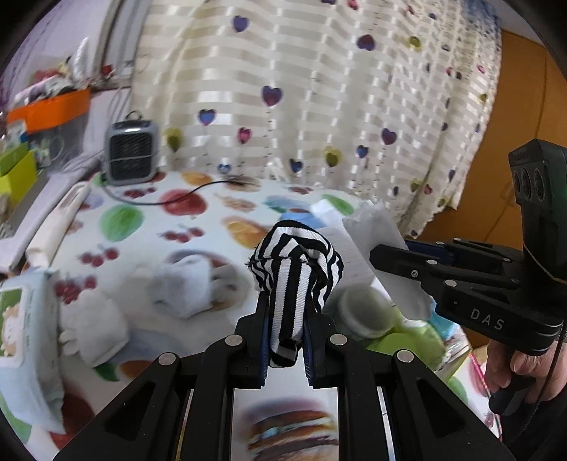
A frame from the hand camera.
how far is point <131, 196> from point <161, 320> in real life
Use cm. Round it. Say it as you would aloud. twenty-seven centimetres
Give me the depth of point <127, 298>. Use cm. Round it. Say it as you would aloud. twenty centimetres
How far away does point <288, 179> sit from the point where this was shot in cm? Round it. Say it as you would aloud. seventy centimetres
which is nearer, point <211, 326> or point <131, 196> point <211, 326>
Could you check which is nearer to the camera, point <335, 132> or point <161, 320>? point <161, 320>
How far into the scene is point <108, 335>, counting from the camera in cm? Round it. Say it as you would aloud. fourteen centimetres
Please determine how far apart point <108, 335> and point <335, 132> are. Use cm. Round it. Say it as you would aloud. seventy-four centimetres
